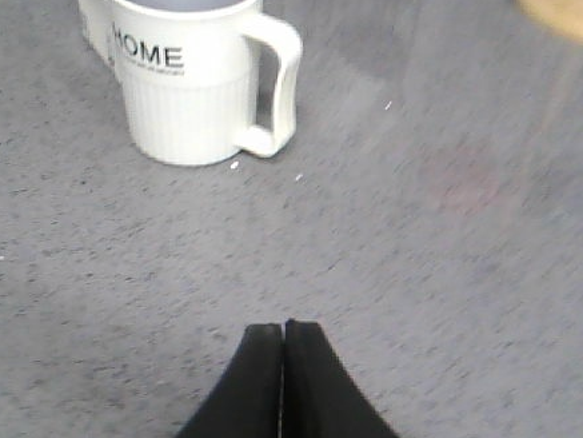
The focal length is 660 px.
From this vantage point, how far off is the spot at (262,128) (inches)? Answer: 16.3 in
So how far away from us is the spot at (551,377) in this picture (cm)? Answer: 30.2 cm
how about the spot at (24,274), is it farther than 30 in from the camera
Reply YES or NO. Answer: NO
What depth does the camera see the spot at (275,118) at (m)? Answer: 0.357 m
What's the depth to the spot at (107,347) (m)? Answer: 0.296 m
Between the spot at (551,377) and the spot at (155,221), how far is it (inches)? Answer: 8.2 in
